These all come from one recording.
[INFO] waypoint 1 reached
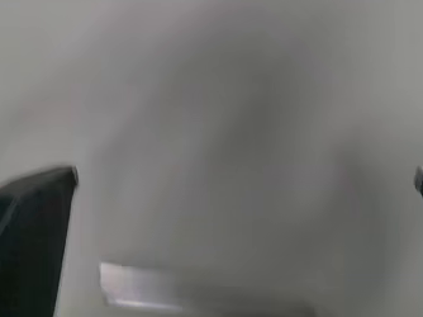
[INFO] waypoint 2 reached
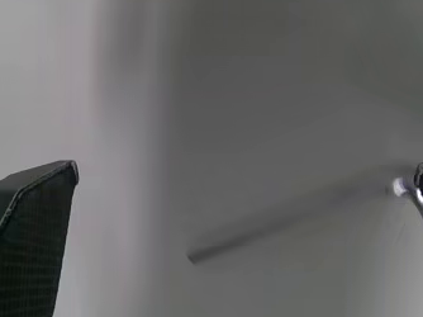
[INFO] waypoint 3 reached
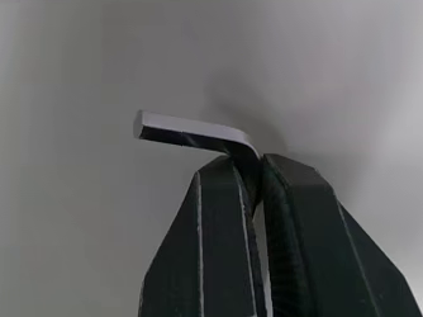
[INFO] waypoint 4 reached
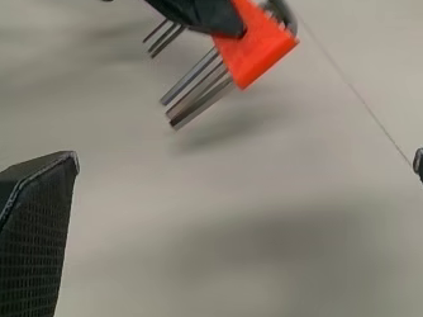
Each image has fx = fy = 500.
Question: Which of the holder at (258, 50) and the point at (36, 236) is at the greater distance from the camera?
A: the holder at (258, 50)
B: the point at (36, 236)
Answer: A: the holder at (258, 50)

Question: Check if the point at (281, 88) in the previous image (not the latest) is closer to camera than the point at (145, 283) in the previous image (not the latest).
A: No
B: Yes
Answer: A: No

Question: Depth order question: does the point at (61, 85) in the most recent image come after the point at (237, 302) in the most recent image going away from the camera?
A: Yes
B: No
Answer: A: Yes

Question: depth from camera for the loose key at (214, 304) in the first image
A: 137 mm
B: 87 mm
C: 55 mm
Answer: A: 137 mm

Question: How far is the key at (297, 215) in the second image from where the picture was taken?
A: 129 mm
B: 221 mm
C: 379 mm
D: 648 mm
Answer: A: 129 mm

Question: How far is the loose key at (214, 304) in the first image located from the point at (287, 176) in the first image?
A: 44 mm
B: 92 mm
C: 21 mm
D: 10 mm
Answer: A: 44 mm

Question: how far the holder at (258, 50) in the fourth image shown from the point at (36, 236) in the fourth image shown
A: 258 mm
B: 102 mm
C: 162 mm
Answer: C: 162 mm

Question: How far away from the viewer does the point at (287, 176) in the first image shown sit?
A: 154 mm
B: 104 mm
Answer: A: 154 mm

